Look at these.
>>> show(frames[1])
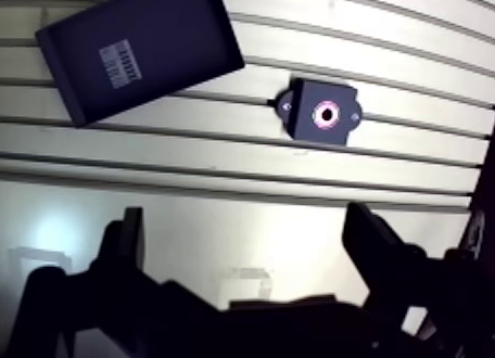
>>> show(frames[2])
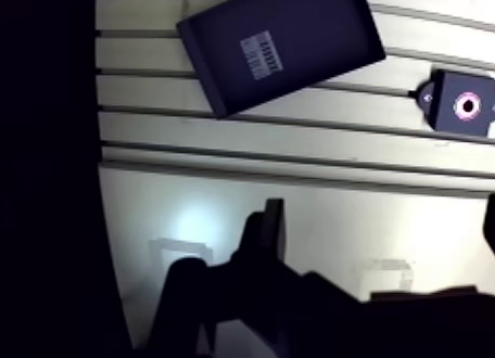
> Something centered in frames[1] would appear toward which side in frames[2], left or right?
Right
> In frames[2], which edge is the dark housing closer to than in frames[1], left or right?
Right
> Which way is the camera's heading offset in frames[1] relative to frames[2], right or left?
Right
